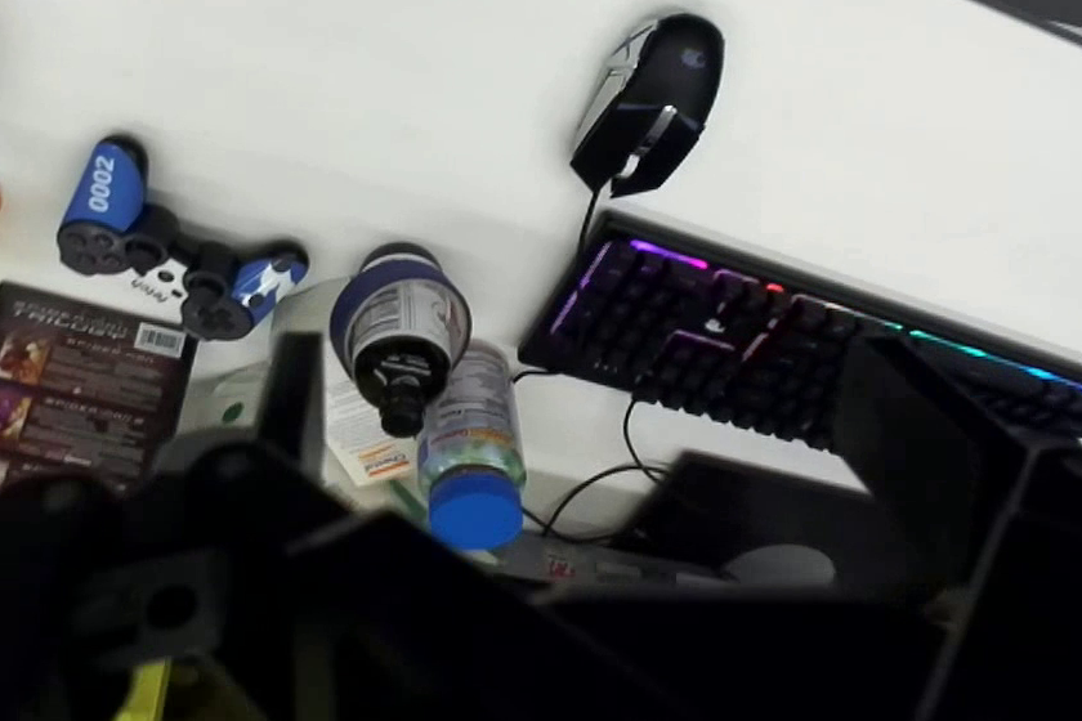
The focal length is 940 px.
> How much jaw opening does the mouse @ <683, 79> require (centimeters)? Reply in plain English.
About 6.4 centimetres.
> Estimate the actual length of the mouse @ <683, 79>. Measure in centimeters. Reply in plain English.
Looks like 11.2 centimetres.
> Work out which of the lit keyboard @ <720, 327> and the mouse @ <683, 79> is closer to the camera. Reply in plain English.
The mouse, I think.
